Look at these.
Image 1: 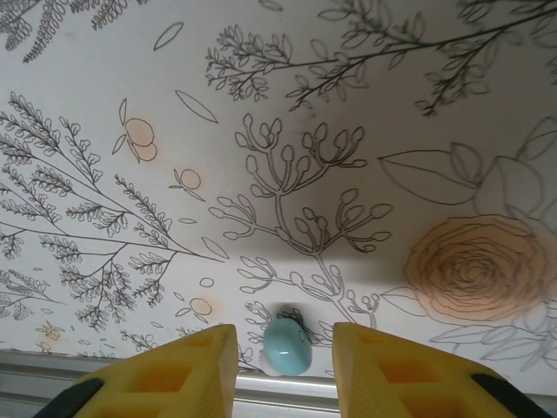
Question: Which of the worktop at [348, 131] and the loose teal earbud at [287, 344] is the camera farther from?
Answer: the loose teal earbud

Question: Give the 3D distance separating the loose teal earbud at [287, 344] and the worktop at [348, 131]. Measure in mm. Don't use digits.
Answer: seventy-four millimetres

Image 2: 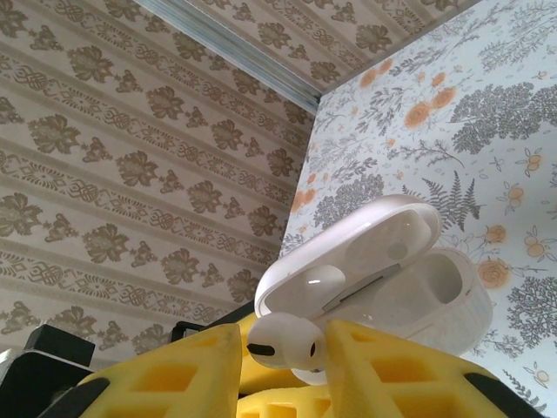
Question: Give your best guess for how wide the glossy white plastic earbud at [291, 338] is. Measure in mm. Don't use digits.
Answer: fourteen millimetres

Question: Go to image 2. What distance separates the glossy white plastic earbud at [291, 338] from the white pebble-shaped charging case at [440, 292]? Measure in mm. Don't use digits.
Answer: forty-three millimetres

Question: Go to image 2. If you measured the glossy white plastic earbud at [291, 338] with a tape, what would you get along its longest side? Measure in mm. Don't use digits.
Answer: twenty-one millimetres

